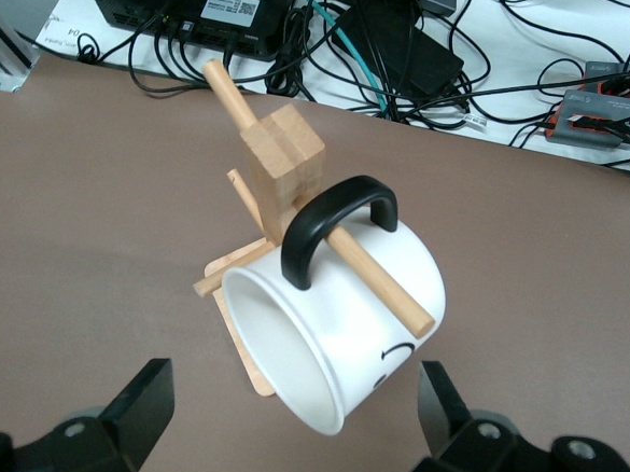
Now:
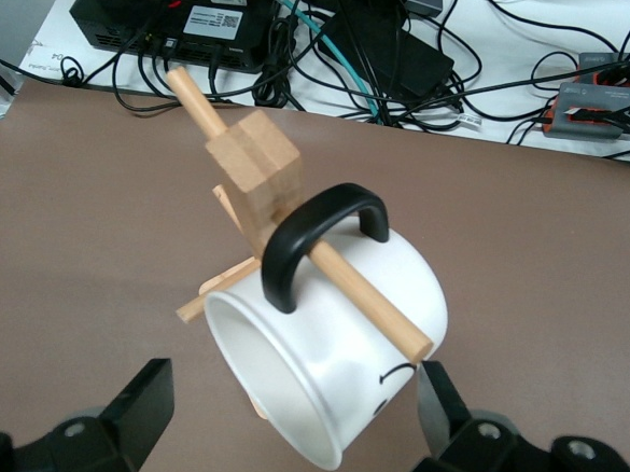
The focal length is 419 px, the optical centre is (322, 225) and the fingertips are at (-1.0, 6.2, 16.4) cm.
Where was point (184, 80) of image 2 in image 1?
[219, 71]
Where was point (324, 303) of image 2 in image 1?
[337, 282]
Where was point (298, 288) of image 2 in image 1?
[314, 268]
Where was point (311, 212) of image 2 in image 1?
[331, 200]
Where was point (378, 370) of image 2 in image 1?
[381, 346]
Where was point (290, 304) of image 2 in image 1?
[306, 282]
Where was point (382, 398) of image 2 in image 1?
[382, 372]
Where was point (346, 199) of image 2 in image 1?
[362, 190]
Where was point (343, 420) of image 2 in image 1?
[347, 388]
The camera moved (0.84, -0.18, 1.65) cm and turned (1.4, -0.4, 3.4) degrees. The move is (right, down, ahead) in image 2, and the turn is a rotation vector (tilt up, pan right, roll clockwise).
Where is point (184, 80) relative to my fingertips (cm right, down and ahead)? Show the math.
Match in image 1: (219, 71)
Lens distortion: small
Without the rotation = (219, 71) rotated by (-1.4, 0.4, -3.4) degrees = (214, 89)
Disparity in x = 214 − 184 = 30 px
Pixels from centre = 214 − 322 = -108 px
Depth = (focal length × move right − pixels from centre × move ahead) / disparity = (419 × 0.84 − (-108) × 1.65) / 30 = (351.96 − (-178.2)) / 30 = 530.16 / 30 = 17.7 cm
Right of the camera = (x − centre x) × depth / focal length = (184 − 322) × 17.7 / 419 = -5.8 cm
Down from the camera = (y − centre y) × depth / focal length = (80 − 225) × 17.7 / 419 = -6.1 cm
From the fingertips = (right, down, depth) − fingertips = (-5.8, -6.1, 17.7) − (-1.0, 6.2, 16.4) = (-4.8, -12.3, 1.3) cm
Between the fingers? no
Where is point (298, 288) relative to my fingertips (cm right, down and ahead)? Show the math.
Match in image 1: (314, 268)
Lens distortion: small
Without the rotation = (314, 268) rotated by (-1.4, 0.4, -3.4) degrees = (320, 279)
Disparity in x = 320 − 298 = 22 px
Pixels from centre = 320 − 322 = -2 px
Depth = (focal length × move right − pixels from centre × move ahead) / disparity = (419 × 0.84 − (-2) × 1.65) / 22 = (351.96 − (-3.3)) / 22 = 355.26 / 22 = 16.1 cm
Right of the camera = (x − centre x) × depth / focal length = (298 − 322) × 16.1 / 419 = -0.9 cm
Down from the camera = (y − centre y) × depth / focal length = (288 − 225) × 16.1 / 419 = 2.4 cm
From the fingertips = (right, down, depth) − fingertips = (-0.9, 2.4, 16.1) − (-1.0, 6.2, 16.4) = (0.1, -3.8, -0.3) cm
Between the fingers? no
